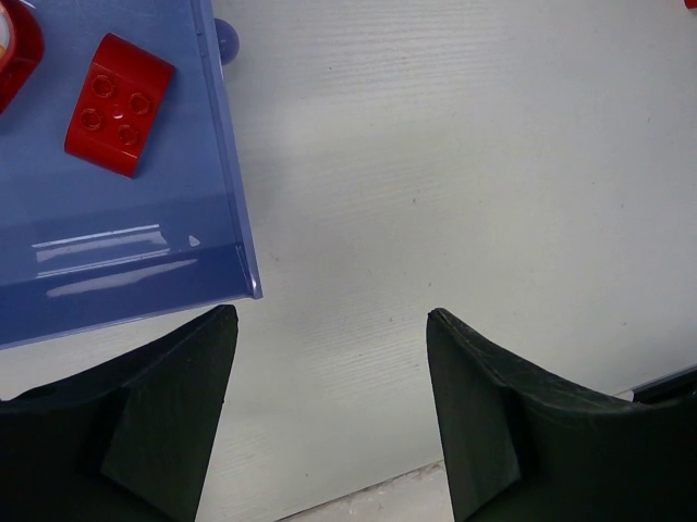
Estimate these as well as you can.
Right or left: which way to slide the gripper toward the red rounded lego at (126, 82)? Left.
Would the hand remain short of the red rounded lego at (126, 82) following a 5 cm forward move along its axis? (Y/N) Y.
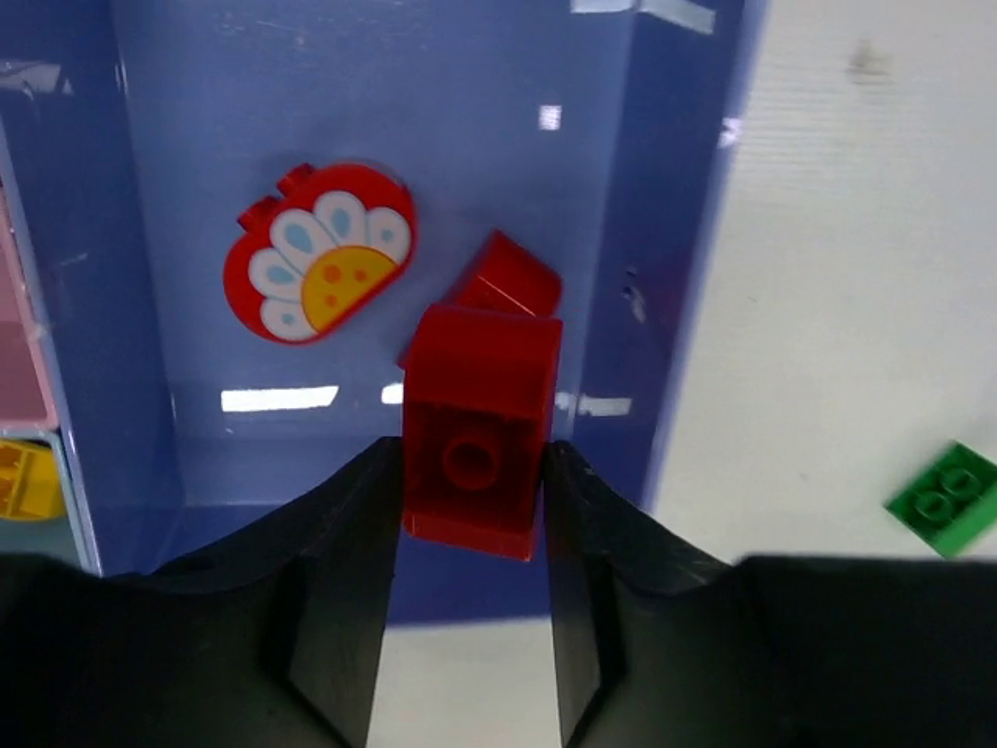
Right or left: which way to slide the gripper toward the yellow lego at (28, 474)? Left.
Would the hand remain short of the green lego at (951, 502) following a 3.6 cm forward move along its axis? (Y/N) Y.
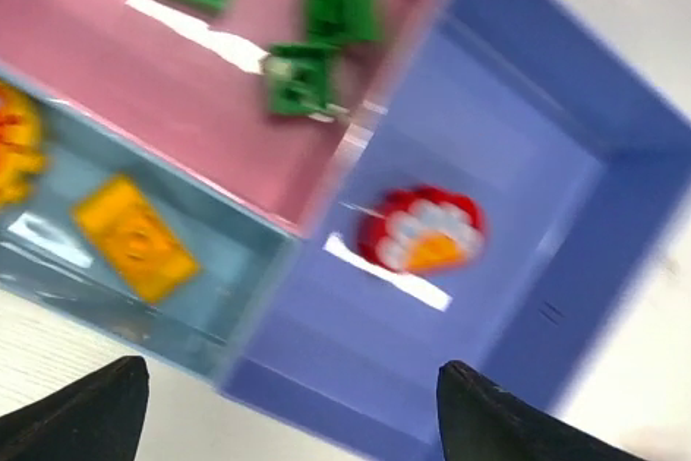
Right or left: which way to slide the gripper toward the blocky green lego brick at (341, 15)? Right.
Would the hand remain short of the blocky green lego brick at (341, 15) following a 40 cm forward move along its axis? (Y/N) N.
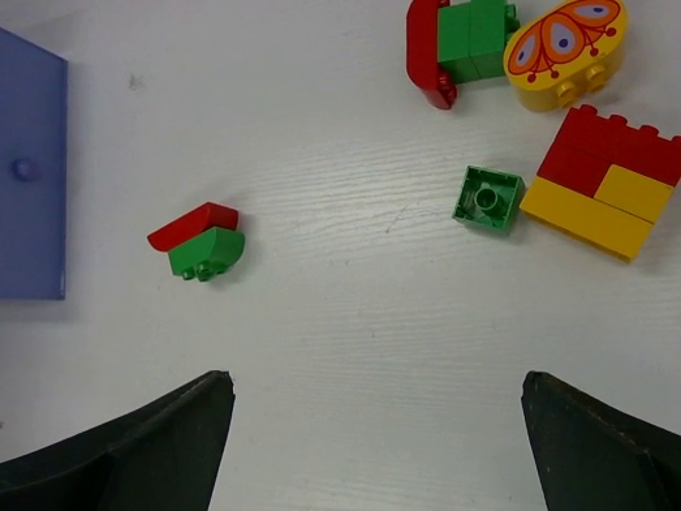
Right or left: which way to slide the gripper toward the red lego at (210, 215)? Left.
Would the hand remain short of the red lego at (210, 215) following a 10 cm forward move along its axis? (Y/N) Y.
